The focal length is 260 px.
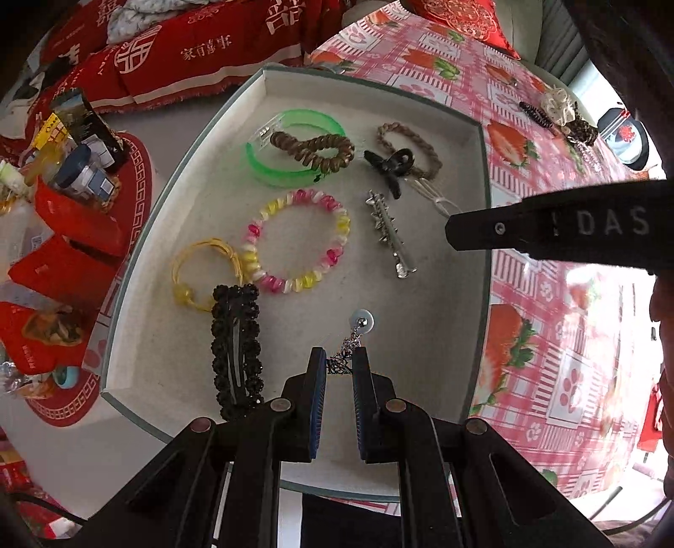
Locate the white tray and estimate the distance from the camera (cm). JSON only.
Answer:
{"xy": [455, 346], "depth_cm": 15.1}

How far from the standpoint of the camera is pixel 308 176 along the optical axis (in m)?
0.163

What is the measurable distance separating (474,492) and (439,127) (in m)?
0.256

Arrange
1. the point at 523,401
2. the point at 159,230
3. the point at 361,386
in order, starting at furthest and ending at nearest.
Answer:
the point at 523,401, the point at 159,230, the point at 361,386

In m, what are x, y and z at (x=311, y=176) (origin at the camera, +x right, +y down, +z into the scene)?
(-0.020, -0.076, 0.164)

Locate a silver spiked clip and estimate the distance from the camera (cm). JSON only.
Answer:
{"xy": [390, 234], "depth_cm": 16.4}

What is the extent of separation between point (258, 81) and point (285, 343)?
22.4 centimetres

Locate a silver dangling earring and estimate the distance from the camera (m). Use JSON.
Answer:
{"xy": [353, 337], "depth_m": 0.146}

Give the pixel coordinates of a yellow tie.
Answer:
[202,274]

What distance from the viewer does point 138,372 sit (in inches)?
5.10

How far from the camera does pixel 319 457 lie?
13.2 centimetres

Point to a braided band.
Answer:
[411,143]

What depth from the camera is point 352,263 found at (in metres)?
0.162

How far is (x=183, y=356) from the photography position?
0.138m

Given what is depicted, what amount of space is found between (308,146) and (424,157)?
0.096 meters

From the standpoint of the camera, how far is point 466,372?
132 mm

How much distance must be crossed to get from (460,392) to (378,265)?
0.093 meters

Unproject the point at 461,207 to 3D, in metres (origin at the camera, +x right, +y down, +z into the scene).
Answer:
(0.095, -0.064, 0.182)

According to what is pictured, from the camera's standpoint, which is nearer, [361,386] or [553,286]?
[361,386]

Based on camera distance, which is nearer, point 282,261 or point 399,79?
point 282,261

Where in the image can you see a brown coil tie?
(314, 150)

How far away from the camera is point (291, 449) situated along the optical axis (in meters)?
0.064

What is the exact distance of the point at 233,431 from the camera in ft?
0.226
